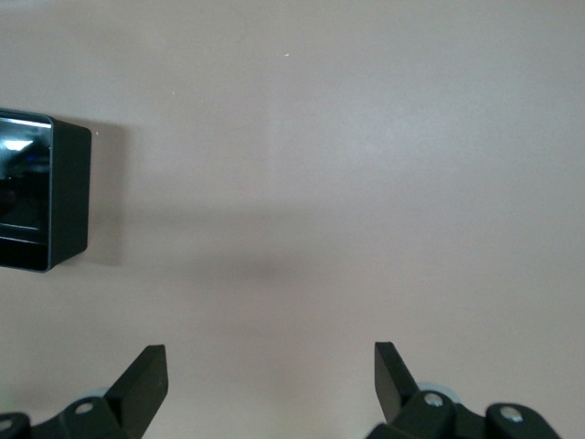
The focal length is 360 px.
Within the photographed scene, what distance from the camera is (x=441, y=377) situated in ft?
2.048

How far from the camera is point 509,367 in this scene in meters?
0.610

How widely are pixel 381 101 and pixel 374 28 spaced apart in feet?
0.363

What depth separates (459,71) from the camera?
1.780ft

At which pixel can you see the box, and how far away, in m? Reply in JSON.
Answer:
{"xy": [69, 197], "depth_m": 0.566}

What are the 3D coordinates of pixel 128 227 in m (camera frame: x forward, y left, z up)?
(0.633, 0.299, -0.011)

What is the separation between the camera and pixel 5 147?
0.606 m

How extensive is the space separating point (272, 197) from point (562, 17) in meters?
0.510

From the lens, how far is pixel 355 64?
55.4 centimetres

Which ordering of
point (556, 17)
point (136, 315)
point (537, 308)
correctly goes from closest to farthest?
point (556, 17), point (537, 308), point (136, 315)

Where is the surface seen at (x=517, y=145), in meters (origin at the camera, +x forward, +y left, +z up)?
(0.552, -0.351, 0.118)

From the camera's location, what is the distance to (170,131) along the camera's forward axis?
598 mm

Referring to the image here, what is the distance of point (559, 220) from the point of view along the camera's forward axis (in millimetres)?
563

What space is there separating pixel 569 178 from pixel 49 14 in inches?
34.82

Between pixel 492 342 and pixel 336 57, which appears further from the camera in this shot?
pixel 492 342

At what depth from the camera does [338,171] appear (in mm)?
584

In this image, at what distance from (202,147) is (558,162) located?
572 mm

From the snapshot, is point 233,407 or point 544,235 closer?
point 544,235
